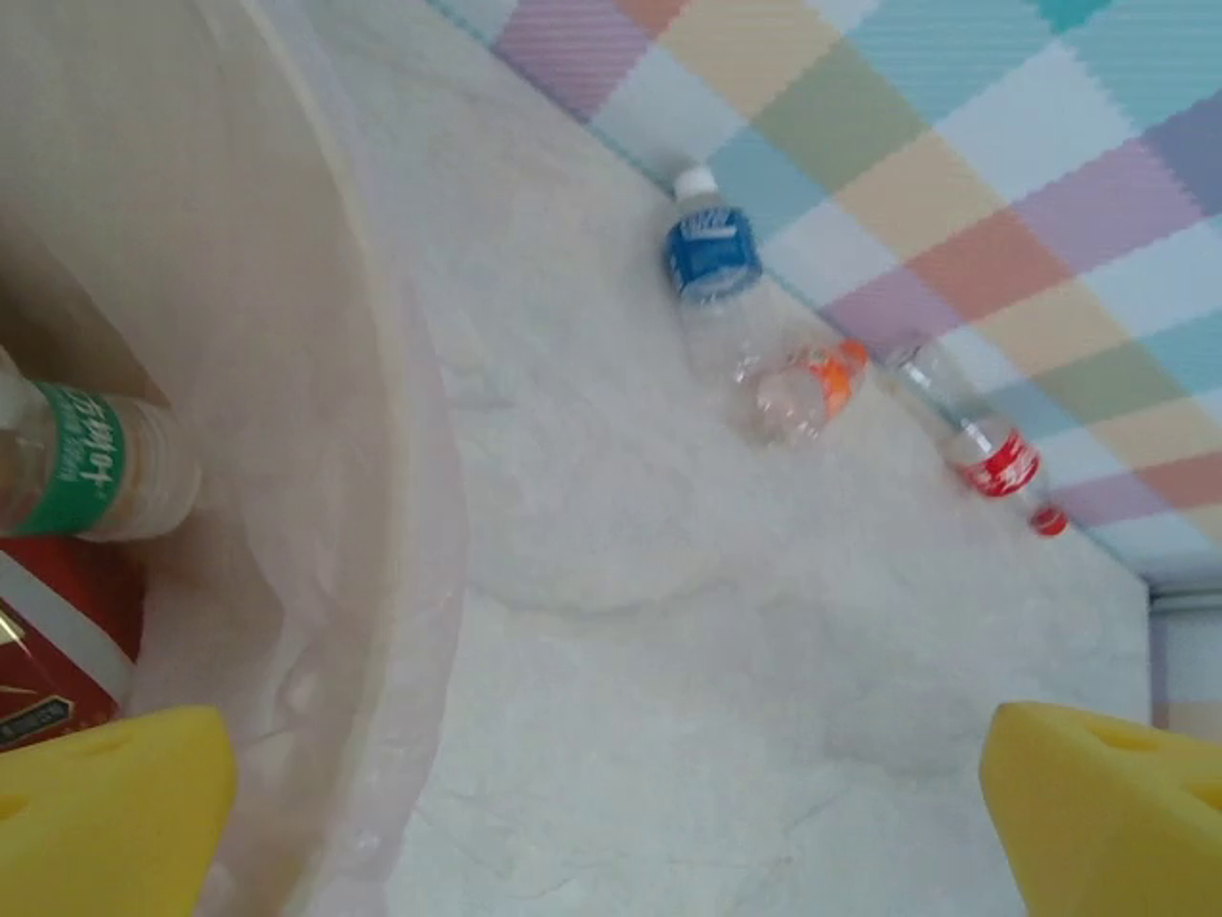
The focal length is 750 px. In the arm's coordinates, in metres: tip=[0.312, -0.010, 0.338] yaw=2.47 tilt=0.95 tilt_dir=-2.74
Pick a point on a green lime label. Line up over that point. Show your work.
Green lime label: at (90, 449)
Going straight down, the gripper lands at: (222, 733)
Offset right in the image ≈ -0.065 m
Offset up in the image ≈ 0.067 m
Image right, in the arm's axes = (cos(yaw), sin(yaw)) = (cos(2.47), sin(2.47)) = (-0.783, 0.622)
Image up, in the arm's axes = (-sin(yaw), cos(yaw)) = (-0.622, -0.783)
Move = offset right × image right + offset up × image up = -0.065 × (-0.783, 0.622) + 0.067 × (-0.622, -0.783) = (0.009, -0.093) m
Target = tip + move = (0.312, -0.010) + (0.009, -0.093) = (0.321, -0.103) m
Distance to move = √(0.009² + (-0.093)²) = 0.093 m
Lined up before the move (within 0.02 m)? 0.093 ≥ 0.02, so no
